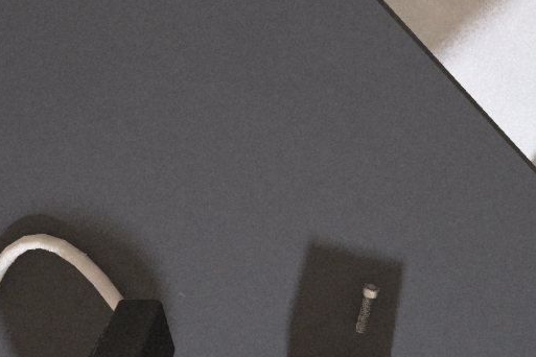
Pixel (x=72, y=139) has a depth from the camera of 6.3 inches.
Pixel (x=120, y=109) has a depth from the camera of 6.1 inches.
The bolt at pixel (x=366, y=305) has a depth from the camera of 6.5 inches.
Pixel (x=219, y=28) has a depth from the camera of 5.8 inches.
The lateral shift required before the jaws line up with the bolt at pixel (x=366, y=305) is 0.3 inches to the right.
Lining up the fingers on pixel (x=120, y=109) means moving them 3.3 inches to the left and 0.9 inches up.
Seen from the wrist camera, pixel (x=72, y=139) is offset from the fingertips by 4.1 inches to the left.
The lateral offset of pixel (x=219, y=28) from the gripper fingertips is 1.8 inches to the left.
